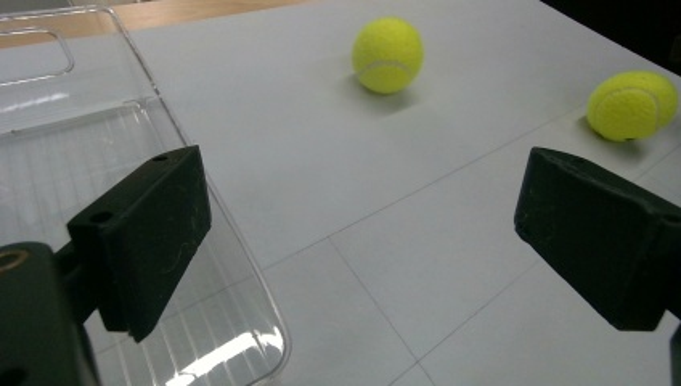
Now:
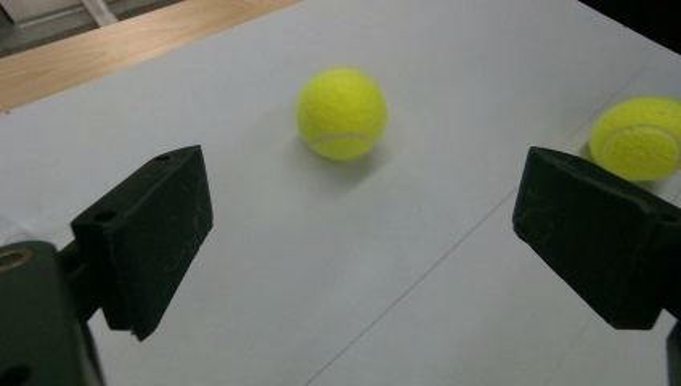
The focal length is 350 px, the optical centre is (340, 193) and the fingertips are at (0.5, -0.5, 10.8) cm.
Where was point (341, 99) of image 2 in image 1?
[391, 33]
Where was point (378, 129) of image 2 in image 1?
[417, 64]
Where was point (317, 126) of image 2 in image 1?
[370, 53]
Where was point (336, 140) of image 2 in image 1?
[383, 67]
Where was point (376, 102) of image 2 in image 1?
[417, 42]
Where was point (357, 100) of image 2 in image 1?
[404, 36]
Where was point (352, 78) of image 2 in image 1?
[401, 21]
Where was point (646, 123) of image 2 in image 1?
[631, 85]
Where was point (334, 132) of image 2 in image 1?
[383, 58]
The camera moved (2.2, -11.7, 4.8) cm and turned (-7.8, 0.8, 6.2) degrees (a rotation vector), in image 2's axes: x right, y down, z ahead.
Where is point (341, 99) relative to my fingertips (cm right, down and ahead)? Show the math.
In image 1: (391, 33)
Lens distortion: small
Without the rotation = (391, 33) rotated by (7.8, -0.8, -6.2) degrees = (368, -33)
Shift in y = -33 - 99 = -132 px
Pixels from centre = -33 - 193 = -226 px
Depth = (focal length × move down - pixels from centre × move ahead) / shift = (350 × (-11.7) - (-226) × 4.8) / (-132) = (-4095 - (-1084.8)) / (-132) = -3010.2 / (-132) = 22.8 cm
Right of the camera = (x - centre x) × depth / focal length = (341 - 340) × 22.8 / 350 = 0.1 cm
Down from the camera = (y - centre y) × depth / focal length = (99 - 193) × 22.8 / 350 = -6.1 cm
Offset = (right, down, depth) - fingertips = (0.1, -6.1, 22.8) - (0.5, -0.5, 10.8) = (-0.4, -5.6, 12.0) cm
Would the fingertips close on that exact spot? no
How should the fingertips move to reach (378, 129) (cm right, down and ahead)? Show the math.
In image 1: (417, 64)
Lens distortion: small
Without the rotation = (417, 64) rotated by (7.8, -0.8, -6.2) degrees = (399, -1)
Shift in y = -1 - 129 = -130 px
Pixels from centre = -1 - 193 = -194 px
Depth = (focal length × move down - pixels from centre × move ahead) / shift = (350 × (-11.7) - (-194) × 4.8) / (-130) = (-4095 - (-931.2)) / (-130) = -3163.8 / (-130) = 24.3 cm
Right of the camera = (x - centre x) × depth / focal length = (378 - 340) × 24.3 / 350 = 2.6 cm
Down from the camera = (y - centre y) × depth / focal length = (129 - 193) × 24.3 / 350 = -4.4 cm
Offset = (right, down, depth) - fingertips = (2.6, -4.4, 24.3) - (0.5, -0.5, 10.8) = (2.1, -3.9, 13.5) cm
Would the fingertips close on that exact spot? no
